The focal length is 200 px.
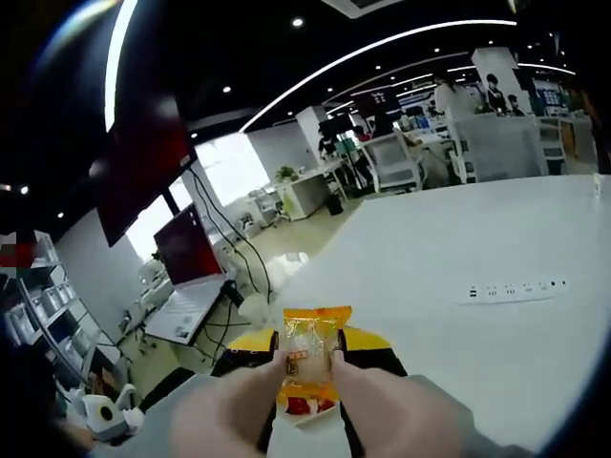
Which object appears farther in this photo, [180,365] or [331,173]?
[331,173]

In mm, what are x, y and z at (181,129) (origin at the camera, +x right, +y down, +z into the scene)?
(-267, -226, 320)

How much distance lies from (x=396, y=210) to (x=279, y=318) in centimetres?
58.1

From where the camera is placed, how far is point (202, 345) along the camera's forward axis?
1.575 m

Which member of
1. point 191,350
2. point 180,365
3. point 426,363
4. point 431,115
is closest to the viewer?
point 426,363

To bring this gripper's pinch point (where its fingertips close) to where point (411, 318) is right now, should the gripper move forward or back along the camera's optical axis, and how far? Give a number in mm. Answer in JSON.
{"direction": "forward", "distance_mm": 185}

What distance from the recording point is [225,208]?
4.536m

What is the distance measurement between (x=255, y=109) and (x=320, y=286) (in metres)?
4.808

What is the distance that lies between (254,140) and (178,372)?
217.51 inches

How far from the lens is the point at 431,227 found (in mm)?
528

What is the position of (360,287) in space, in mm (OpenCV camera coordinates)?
(123, 122, 459)

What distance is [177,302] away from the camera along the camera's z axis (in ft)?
1.852

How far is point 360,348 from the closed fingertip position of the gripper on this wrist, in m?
0.051

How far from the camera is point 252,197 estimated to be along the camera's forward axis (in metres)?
4.482

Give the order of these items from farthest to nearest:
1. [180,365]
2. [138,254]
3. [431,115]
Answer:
[431,115]
[138,254]
[180,365]

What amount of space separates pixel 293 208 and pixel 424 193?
3.304 meters

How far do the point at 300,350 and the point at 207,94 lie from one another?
389.4cm

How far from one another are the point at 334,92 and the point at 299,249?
4777 millimetres

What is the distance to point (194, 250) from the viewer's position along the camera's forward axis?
0.566 metres

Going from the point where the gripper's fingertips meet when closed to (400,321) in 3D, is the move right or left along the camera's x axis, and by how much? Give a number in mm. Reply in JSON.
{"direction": "right", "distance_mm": 157}

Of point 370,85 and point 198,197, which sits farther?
point 370,85

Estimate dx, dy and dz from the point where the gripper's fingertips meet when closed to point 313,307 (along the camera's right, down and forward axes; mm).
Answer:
(0, 117, 340)

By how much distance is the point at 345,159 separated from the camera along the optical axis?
3799 mm

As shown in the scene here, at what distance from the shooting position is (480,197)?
1.687 ft

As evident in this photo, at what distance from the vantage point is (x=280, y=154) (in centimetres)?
552.0

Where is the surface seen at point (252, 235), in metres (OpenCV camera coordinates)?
(-1.283, -0.025, 4.494)

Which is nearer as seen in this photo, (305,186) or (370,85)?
(305,186)
